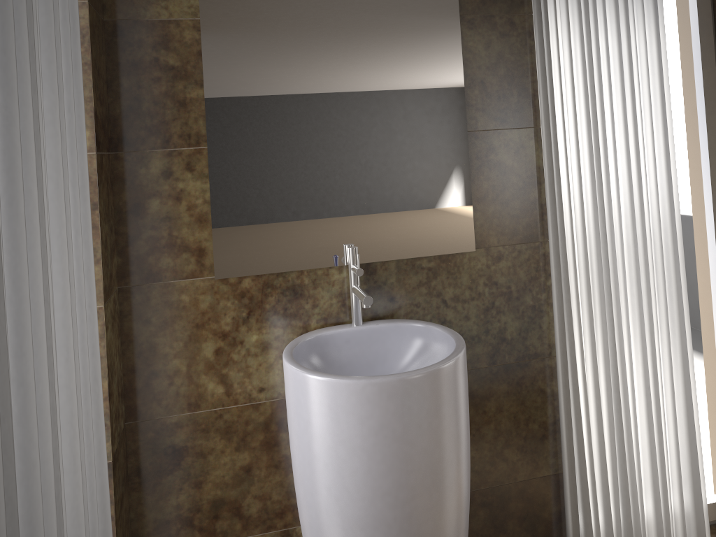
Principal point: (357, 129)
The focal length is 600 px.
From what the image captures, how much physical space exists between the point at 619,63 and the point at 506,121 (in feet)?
1.38

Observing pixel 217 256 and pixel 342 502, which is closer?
pixel 342 502

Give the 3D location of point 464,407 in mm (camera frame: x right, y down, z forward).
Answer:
(251, 657, 1425)

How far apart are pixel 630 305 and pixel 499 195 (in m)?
0.57

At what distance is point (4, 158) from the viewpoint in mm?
687

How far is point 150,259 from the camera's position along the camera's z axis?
63.9 inches

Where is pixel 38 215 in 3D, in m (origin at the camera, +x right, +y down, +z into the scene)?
(-0.40, 0.11, 0.76)

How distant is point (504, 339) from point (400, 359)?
37 centimetres

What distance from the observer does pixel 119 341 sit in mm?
1573

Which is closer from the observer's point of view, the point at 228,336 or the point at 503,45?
the point at 228,336

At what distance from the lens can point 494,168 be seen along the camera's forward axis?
1858 mm

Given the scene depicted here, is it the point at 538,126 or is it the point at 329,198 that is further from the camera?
the point at 538,126

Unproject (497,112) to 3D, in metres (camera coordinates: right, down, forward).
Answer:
(0.43, -0.05, 1.87)

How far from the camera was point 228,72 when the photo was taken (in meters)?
1.68

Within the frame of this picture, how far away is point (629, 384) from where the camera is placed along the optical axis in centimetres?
190

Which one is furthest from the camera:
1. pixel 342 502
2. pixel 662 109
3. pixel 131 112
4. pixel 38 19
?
pixel 662 109

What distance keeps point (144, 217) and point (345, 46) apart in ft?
2.40

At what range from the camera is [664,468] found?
6.23ft

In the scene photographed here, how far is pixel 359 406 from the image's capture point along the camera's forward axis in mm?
1303

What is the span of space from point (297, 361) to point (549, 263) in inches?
33.2

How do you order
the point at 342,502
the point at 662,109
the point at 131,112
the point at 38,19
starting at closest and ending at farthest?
the point at 38,19, the point at 342,502, the point at 131,112, the point at 662,109

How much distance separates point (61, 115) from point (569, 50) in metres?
1.48

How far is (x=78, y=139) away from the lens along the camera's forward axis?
1.06 metres
